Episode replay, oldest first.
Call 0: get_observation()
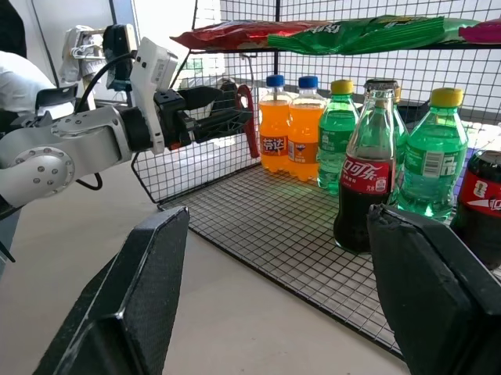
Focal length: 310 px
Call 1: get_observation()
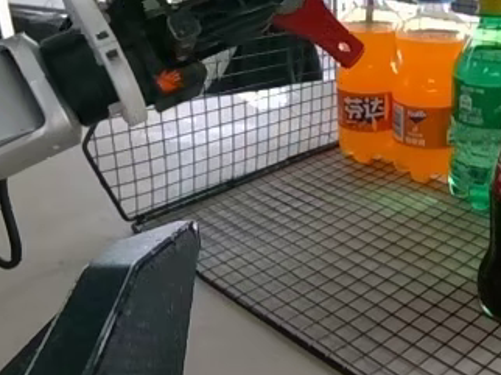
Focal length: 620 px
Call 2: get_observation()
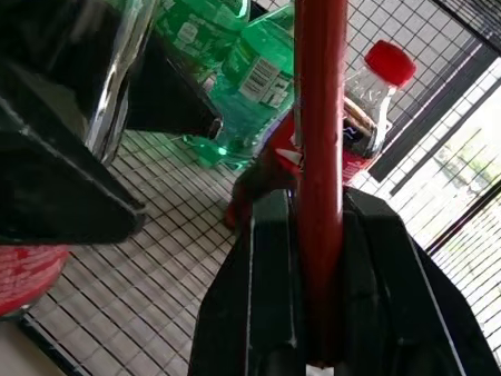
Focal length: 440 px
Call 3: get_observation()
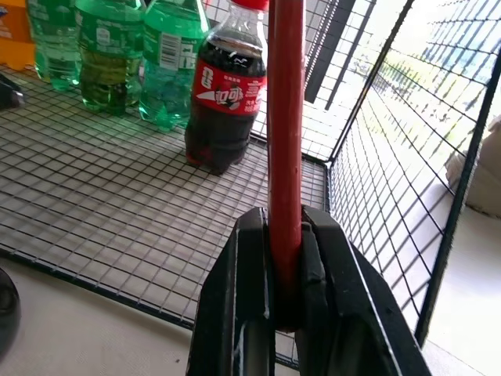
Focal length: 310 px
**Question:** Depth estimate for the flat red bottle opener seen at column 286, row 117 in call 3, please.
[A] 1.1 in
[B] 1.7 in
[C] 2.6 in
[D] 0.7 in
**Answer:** [C] 2.6 in

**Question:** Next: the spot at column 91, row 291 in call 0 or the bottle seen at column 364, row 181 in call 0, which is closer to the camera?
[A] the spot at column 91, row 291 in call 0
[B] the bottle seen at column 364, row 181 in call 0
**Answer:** [A] the spot at column 91, row 291 in call 0

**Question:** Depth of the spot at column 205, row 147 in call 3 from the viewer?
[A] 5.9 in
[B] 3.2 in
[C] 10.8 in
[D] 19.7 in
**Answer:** [C] 10.8 in

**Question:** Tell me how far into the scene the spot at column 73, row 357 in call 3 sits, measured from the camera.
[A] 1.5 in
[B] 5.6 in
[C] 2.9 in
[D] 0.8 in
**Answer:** [B] 5.6 in

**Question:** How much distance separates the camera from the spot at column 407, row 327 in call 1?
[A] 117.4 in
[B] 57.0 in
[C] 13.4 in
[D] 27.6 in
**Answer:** [C] 13.4 in

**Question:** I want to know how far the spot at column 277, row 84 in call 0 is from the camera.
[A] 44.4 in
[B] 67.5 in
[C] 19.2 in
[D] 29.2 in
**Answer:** [C] 19.2 in

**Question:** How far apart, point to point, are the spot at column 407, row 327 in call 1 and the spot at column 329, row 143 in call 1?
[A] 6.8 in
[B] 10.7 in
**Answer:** [B] 10.7 in

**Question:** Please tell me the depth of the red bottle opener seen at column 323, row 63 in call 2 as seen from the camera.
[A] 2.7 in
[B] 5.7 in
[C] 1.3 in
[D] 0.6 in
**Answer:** [A] 2.7 in

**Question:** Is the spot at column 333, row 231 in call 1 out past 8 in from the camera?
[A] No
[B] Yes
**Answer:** [B] Yes

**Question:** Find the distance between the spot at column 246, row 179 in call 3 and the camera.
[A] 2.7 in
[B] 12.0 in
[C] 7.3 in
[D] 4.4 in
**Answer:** [B] 12.0 in

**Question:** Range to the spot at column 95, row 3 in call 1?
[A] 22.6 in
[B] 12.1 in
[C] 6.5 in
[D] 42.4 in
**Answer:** [B] 12.1 in

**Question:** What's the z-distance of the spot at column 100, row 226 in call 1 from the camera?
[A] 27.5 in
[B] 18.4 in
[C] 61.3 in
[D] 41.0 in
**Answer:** [B] 18.4 in

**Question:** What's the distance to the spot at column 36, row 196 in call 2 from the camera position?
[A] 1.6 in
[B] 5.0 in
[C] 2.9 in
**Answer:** [C] 2.9 in

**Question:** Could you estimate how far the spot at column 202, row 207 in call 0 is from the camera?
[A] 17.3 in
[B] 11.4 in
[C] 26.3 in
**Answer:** [A] 17.3 in

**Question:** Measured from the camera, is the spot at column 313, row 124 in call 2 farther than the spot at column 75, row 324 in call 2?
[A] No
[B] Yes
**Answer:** [A] No

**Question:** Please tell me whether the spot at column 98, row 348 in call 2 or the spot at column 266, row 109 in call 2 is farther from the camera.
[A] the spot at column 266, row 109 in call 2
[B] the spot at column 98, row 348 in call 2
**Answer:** [A] the spot at column 266, row 109 in call 2

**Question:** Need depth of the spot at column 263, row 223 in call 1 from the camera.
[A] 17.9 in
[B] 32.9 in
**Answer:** [A] 17.9 in

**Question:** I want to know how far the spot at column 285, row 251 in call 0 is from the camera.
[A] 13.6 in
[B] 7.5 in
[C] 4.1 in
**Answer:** [A] 13.6 in

